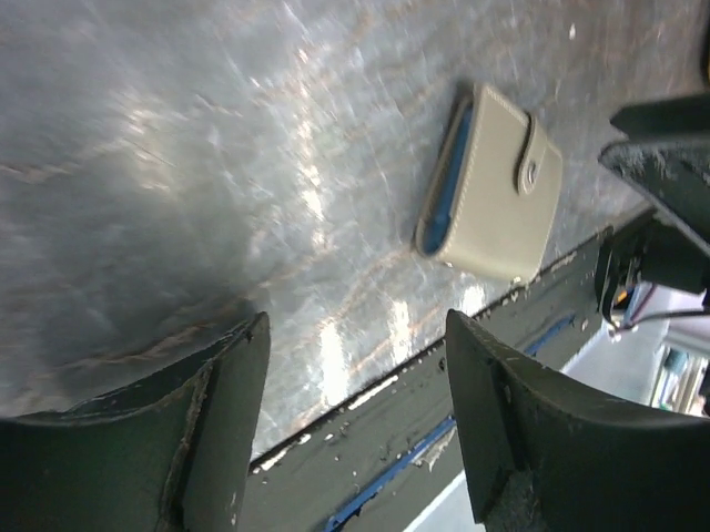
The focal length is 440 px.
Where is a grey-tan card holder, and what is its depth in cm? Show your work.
Position in the image: (486, 216)
Edges: (470, 272), (520, 111)
Size in the image = sqrt((520 - 470)**2 + (272 - 111)**2) = 169 px
Physical size ~ 7.9 cm
Depth = focal length * physical size / size in the image = 440 * 7.9 / 169 = 20.6 cm
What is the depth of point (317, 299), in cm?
16.8
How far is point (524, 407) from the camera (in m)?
0.077
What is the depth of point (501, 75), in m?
0.210
